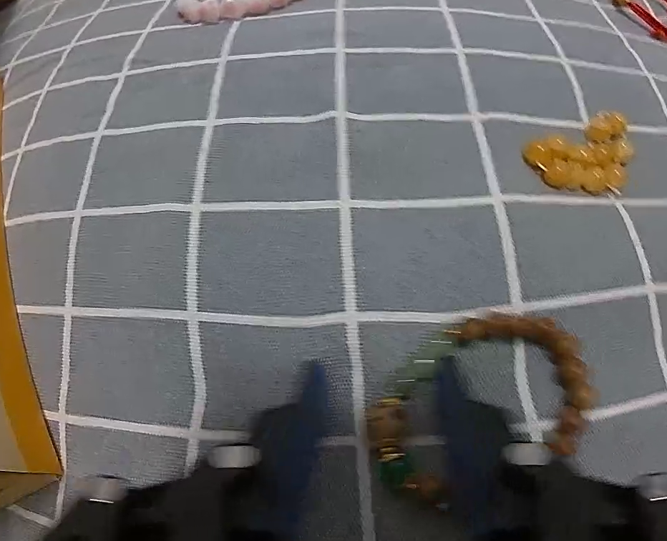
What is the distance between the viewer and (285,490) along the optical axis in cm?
7.7

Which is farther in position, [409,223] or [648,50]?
[648,50]

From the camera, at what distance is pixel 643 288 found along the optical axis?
11.9cm

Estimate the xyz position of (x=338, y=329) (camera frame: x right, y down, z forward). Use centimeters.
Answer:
(0.1, 1.6, 12.2)

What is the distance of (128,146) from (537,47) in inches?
7.15

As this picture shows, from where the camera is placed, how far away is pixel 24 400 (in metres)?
0.113

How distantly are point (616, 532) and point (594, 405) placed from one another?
5.3cm

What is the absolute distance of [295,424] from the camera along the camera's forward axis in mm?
91

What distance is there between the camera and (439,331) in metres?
0.120

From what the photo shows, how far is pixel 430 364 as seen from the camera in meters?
0.116

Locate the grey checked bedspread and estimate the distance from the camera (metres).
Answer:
(348,232), 0.134 metres

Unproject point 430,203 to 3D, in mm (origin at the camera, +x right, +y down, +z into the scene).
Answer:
(31, -22, 137)

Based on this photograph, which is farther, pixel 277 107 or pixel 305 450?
pixel 277 107

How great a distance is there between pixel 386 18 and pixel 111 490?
0.667ft

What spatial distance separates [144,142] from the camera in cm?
15.4

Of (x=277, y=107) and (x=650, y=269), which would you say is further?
(x=277, y=107)

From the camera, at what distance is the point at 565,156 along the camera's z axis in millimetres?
140

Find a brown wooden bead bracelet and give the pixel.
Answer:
(570, 368)

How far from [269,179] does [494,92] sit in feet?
0.308
